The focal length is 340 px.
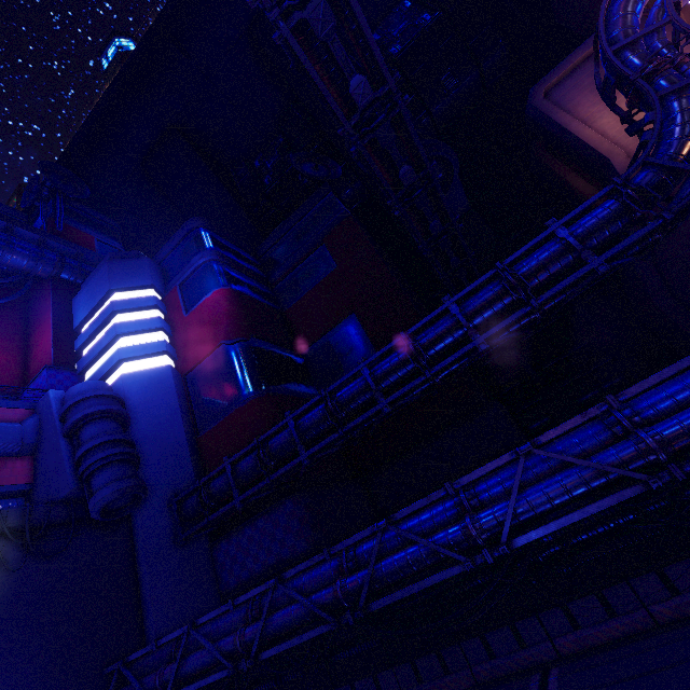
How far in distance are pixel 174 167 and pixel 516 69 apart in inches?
2029

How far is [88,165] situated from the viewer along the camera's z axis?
174 ft

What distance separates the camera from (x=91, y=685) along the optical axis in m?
15.8

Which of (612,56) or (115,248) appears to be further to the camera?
(115,248)

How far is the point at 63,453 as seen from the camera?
19.2 m

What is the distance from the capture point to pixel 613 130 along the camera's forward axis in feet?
66.3

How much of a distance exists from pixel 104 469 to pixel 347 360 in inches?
703

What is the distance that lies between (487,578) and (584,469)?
5594 mm

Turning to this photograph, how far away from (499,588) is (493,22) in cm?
6179

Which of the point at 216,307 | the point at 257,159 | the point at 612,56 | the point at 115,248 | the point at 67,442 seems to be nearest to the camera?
the point at 612,56

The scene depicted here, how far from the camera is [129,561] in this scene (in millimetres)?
19812

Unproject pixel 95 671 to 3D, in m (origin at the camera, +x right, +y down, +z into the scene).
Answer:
(-11.65, 15.23, 16.11)

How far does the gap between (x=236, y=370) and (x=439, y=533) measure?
59.6 ft

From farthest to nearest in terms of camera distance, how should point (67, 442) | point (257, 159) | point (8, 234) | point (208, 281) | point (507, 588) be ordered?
point (257, 159)
point (8, 234)
point (208, 281)
point (67, 442)
point (507, 588)

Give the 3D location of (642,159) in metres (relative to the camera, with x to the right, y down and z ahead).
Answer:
(11.04, -6.92, 12.83)

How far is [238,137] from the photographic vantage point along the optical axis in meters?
57.1

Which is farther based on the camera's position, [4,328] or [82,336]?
[4,328]

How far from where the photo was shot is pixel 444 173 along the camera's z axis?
102 feet

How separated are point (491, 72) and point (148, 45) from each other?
160 ft

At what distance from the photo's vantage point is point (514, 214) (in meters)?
44.0

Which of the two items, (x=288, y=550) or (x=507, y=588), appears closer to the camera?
(x=507, y=588)

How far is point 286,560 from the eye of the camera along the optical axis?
18.0m

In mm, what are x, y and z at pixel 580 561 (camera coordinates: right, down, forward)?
(6663, 6114, 9758)
